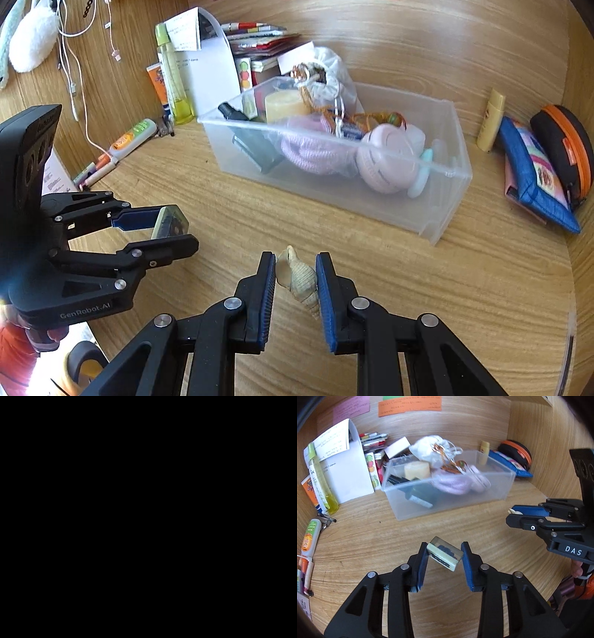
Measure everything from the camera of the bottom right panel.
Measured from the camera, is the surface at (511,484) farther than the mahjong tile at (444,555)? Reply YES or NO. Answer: YES
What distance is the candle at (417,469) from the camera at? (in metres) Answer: 0.20 m
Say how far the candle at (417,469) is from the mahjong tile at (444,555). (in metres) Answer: 0.17 m
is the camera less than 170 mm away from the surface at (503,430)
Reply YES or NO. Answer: NO
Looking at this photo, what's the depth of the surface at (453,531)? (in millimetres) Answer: 187 mm
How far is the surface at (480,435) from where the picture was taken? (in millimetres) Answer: 360 mm
